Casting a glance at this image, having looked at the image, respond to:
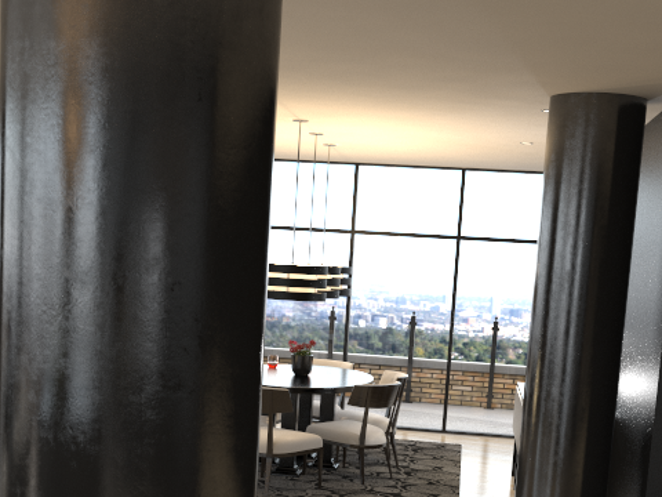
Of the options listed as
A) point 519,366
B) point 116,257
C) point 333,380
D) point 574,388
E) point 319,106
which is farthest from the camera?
point 519,366

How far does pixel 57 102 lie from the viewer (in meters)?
3.78

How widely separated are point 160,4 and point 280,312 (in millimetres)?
9357

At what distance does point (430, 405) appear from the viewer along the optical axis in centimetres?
1283

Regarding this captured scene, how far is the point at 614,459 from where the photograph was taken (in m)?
8.21

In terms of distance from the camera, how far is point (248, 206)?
3979 mm

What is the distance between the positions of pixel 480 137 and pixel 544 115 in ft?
5.20

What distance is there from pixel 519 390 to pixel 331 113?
2953mm

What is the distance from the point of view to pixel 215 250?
153 inches

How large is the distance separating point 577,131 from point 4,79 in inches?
158

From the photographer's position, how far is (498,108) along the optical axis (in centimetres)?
802

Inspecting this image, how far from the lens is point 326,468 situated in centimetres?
992

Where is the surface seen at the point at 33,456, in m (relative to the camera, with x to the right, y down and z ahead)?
(-0.94, 0.65, 3.79)

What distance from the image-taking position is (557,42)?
5670 millimetres

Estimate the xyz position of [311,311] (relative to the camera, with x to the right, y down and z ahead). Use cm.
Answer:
(-21, 66, 1301)

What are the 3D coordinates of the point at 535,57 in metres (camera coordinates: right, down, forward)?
(0.98, -0.89, 6.09)

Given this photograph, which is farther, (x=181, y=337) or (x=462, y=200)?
(x=462, y=200)

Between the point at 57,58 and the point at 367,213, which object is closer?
the point at 57,58

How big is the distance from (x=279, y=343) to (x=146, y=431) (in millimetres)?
9269

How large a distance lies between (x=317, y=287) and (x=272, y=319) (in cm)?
397

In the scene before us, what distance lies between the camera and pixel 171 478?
3823 mm

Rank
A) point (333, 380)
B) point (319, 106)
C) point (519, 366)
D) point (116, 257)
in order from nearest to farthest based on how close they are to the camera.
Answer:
point (116, 257) → point (319, 106) → point (333, 380) → point (519, 366)

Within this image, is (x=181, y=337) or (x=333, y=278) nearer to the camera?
(x=181, y=337)
